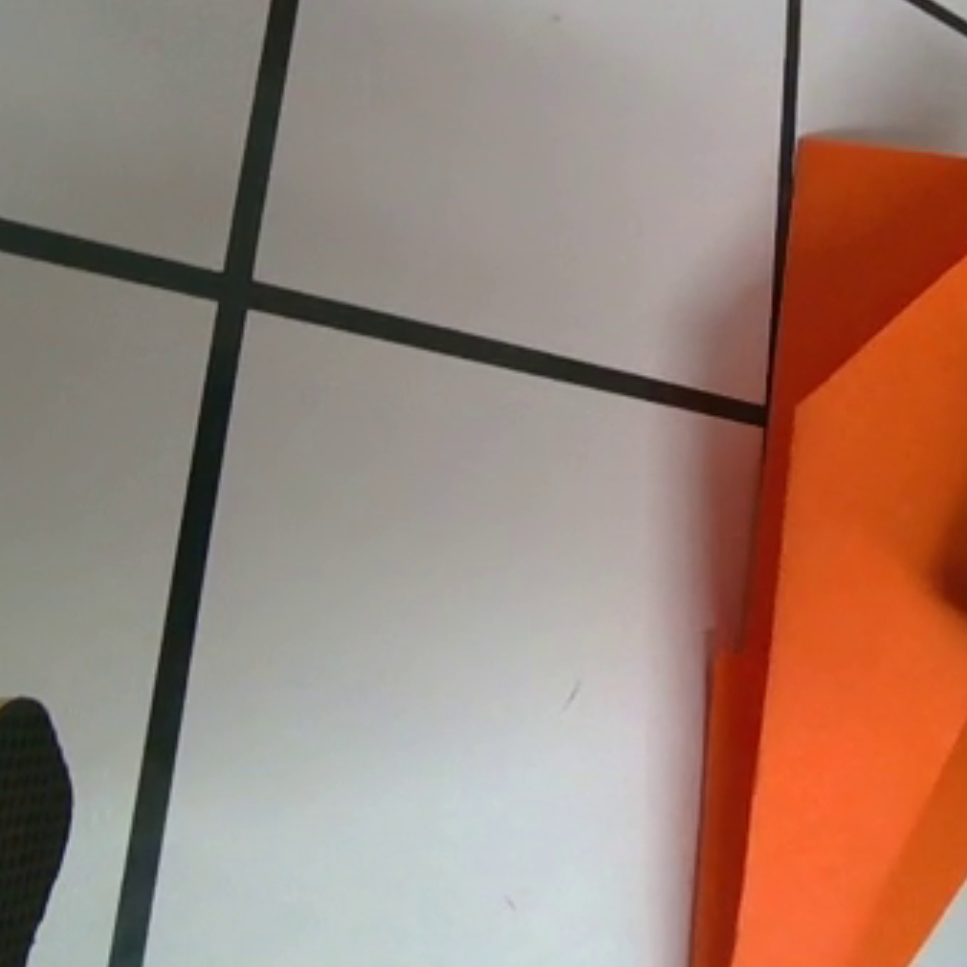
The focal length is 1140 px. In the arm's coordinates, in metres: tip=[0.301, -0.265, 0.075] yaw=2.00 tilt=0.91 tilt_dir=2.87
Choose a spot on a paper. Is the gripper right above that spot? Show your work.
Paper: pixel (931, 598)
Going straight down, the gripper lands at: (276, 683)
Offset right in the image ≈ 0.095 m
Offset up in the image ≈ 0.009 m
Image right, in the arm's axes = (cos(yaw), sin(yaw)) = (cos(2.00), sin(2.00)) = (-0.416, 0.909)
Image up, in the arm's axes = (-sin(yaw), cos(yaw)) = (-0.909, -0.416)
Move = offset right * image right + offset up * image up = 0.095 * (-0.416, 0.909) + 0.009 * (-0.909, -0.416) = (-0.048, 0.083) m
New position = tip + move = (0.301, -0.265) + (-0.048, 0.083) = (0.253, -0.182) m
Distance to move = sqrt((-0.048)^2 + 0.083^2) = 0.096 m
Lined up (within 0.02 m)? 0.096 >= 0.02, so no
